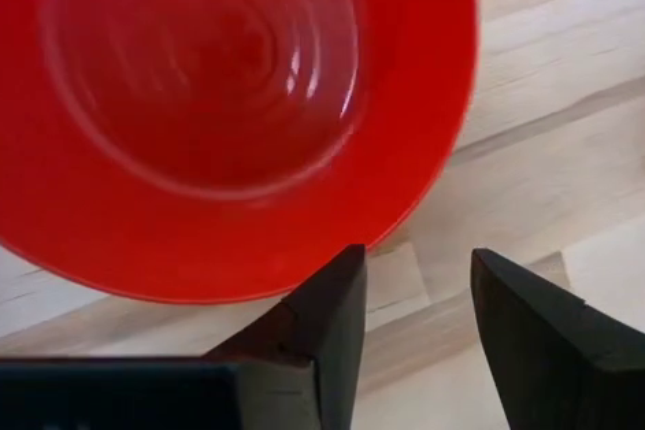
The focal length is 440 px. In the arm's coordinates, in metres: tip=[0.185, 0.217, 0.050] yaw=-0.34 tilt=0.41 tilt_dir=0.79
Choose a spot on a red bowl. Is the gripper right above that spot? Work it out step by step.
Red bowl: pixel (160, 225)
Where the gripper would land: (386, 246)
Error right in the picture: about -0.070 m
Error up in the picture: about 0.008 m
Picture right, in the arm's axes = (cos(yaw), sin(yaw)) = (cos(-0.34), sin(-0.34)) = (0.943, -0.333)
Picture up, in the arm's axes = (-sin(yaw), cos(yaw)) = (0.333, 0.943)
Move = error right * picture right + error up * picture up = -0.070 * (0.943, -0.333) + 0.008 * (0.333, 0.943) = (-0.063, 0.031) m
New position = tip + move = (0.185, 0.217) + (-0.063, 0.031) = (0.122, 0.248) m
Length of the move = sqrt((-0.063)^2 + 0.031^2) = 0.070 m
Lined up (within 0.02 m)? 0.070 >= 0.02, so no
